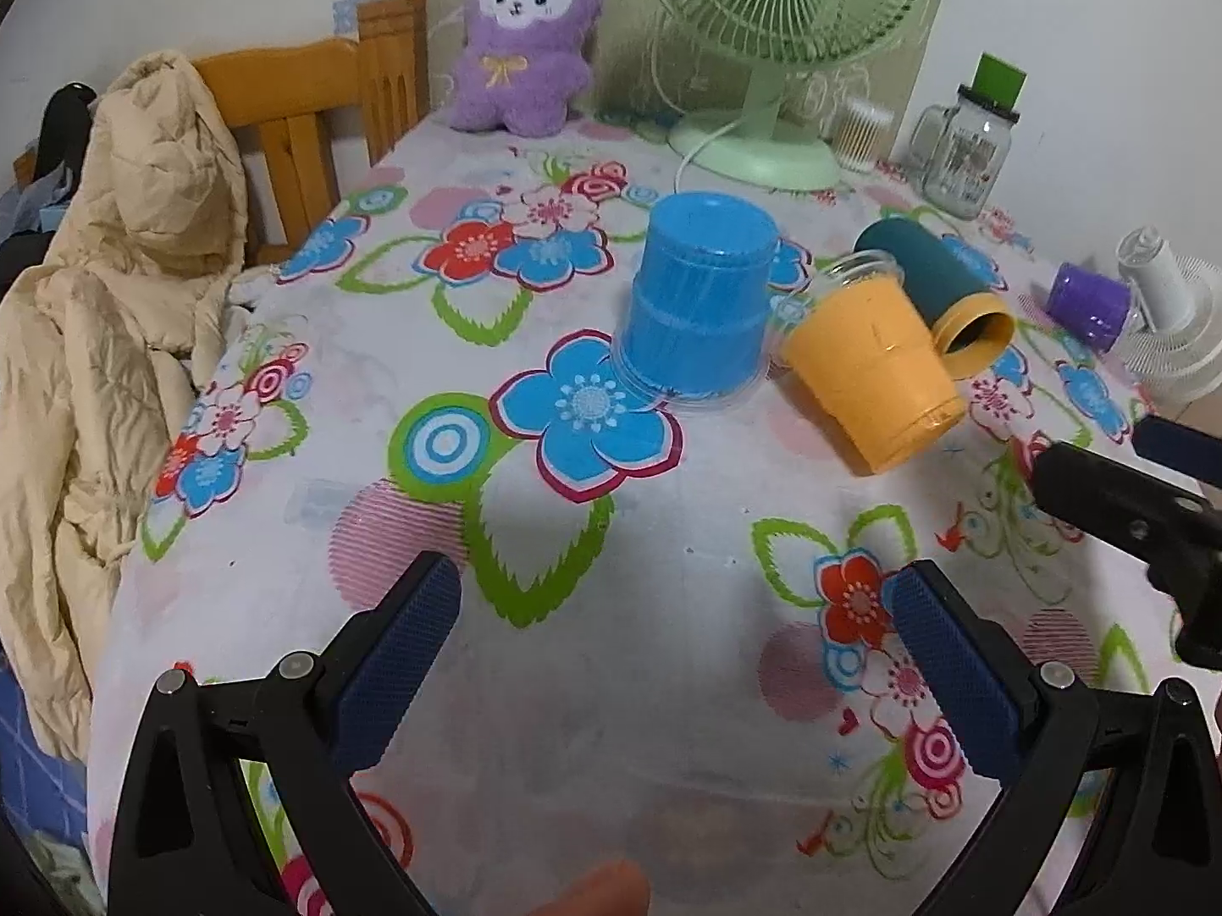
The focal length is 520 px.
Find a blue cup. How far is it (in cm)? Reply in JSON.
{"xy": [692, 337], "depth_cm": 21.3}
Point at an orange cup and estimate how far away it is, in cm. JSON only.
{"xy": [866, 355], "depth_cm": 20.3}
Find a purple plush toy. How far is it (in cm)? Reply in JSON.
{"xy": [532, 12], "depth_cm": 36.0}
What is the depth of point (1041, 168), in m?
0.557
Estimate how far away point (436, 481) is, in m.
0.194
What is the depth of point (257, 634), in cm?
13.3
